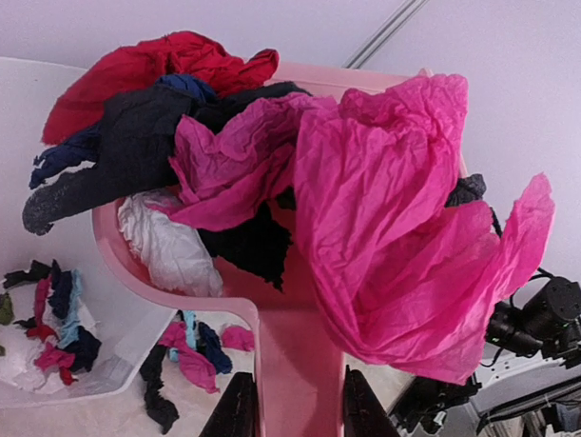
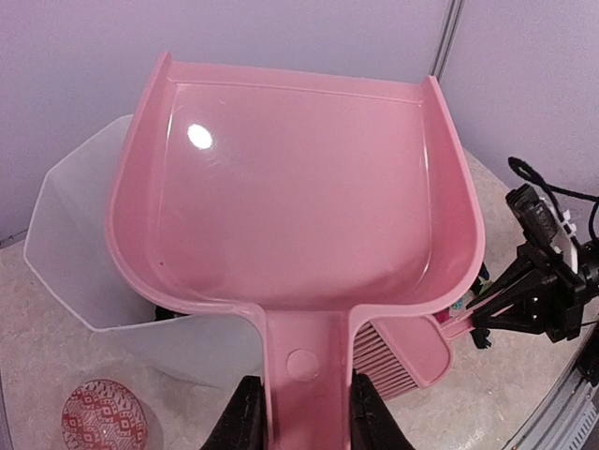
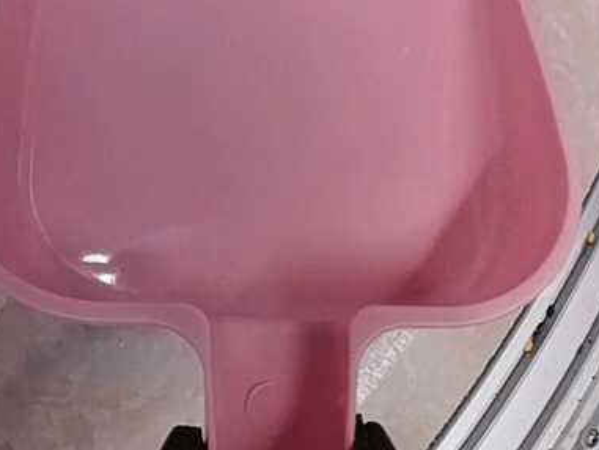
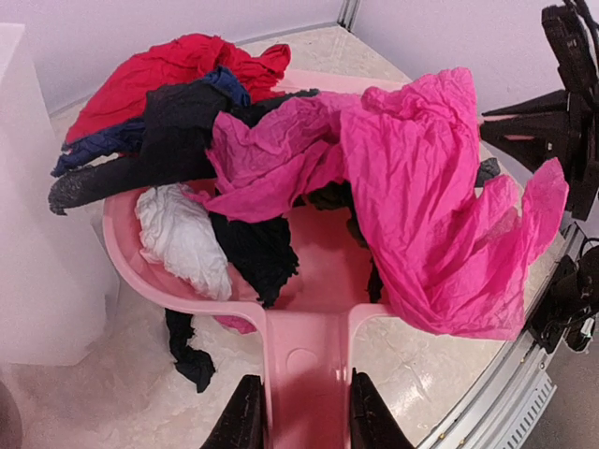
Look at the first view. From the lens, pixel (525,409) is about 25.0 inches away.
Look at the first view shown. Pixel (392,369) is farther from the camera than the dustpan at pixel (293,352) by 21.7 inches.
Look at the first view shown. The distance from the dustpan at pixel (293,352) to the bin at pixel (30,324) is 14.9 inches.
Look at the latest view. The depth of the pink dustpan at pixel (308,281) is 4.6 inches.
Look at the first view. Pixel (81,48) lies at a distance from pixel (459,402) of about 36.4 inches.
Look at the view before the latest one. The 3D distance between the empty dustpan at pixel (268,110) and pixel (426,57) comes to 1.8 inches.
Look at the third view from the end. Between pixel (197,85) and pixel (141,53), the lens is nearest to pixel (197,85).
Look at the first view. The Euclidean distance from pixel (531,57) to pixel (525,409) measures 34.4 inches.
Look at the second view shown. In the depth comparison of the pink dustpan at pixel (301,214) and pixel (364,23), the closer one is the pink dustpan at pixel (301,214).
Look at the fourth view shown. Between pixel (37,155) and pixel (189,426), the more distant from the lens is pixel (189,426).
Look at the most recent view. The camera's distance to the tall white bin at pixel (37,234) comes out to 5.8 inches.
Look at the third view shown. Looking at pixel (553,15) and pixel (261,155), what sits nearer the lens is pixel (261,155).
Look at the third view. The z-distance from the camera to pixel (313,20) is 5.6 inches.
